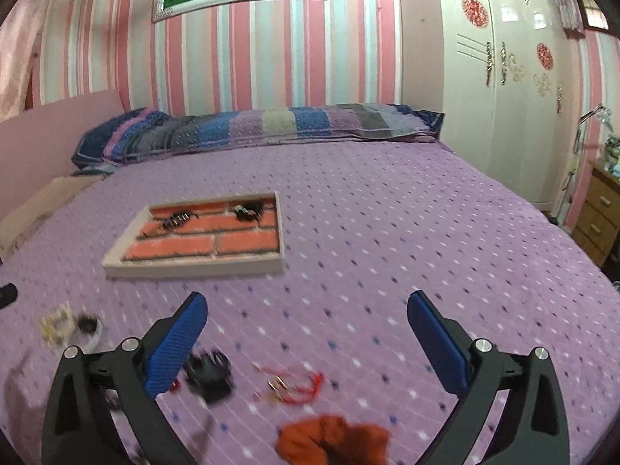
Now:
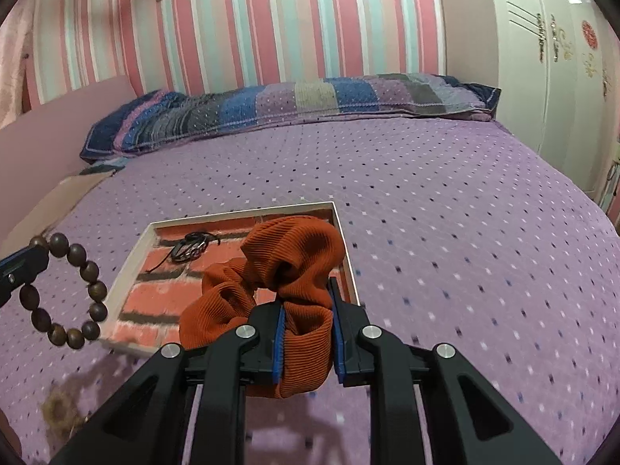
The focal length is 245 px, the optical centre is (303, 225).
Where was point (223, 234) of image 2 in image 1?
[201, 212]
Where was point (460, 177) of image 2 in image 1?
[382, 180]
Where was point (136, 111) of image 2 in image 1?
[125, 125]
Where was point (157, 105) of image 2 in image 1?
[143, 122]
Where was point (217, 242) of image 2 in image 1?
[196, 217]
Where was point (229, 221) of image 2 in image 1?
[206, 205]
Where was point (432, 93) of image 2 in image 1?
[381, 120]
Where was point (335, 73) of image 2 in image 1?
[300, 102]
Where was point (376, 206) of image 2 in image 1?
[308, 198]
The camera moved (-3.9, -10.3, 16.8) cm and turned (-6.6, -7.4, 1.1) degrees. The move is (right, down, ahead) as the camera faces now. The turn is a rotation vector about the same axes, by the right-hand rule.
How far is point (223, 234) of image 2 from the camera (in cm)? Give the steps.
Same point in image 1: (201, 212)
Lens distortion: too large to triangulate
Estimated depth ~ 39.4 cm
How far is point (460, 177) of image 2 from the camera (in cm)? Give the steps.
Same point in image 1: (382, 180)
Lens distortion: too large to triangulate
Estimated depth ~ 45.7 cm
